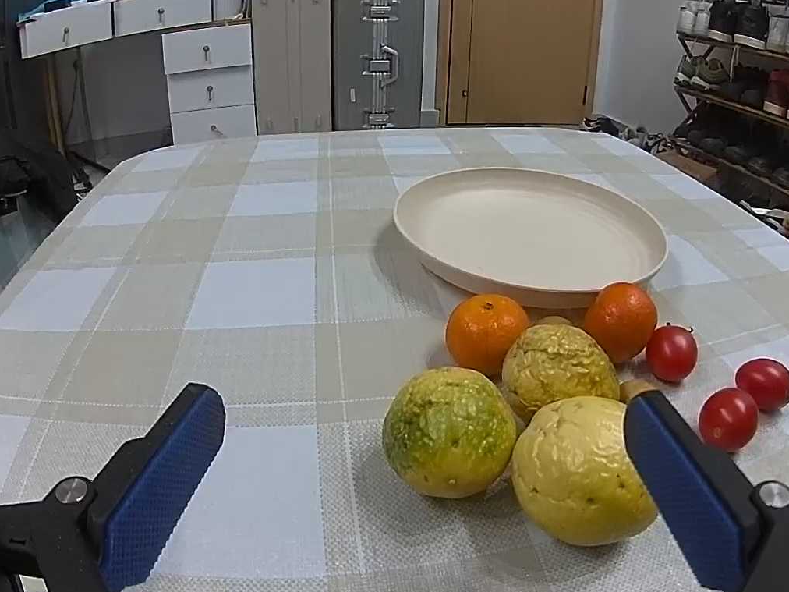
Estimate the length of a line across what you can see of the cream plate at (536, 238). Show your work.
Actual size ≈ 23.6 cm
Opposite edges: (396, 203), (658, 268)
Apparent size = √((658 − 396)² + (268 − 203)²) = 270 px
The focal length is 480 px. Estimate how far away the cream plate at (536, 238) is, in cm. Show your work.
Distance from the camera = focal length × actual size / apparent size = 480 × 23.6 / 270 = 42.0 cm
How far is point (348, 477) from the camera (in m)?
0.214
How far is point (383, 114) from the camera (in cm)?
216.0
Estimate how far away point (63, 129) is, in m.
2.163
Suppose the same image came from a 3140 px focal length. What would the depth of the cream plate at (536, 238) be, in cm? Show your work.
Distance from the camera = focal length × actual size / apparent size = 3140 × 23.6 / 270 = 274.5 cm
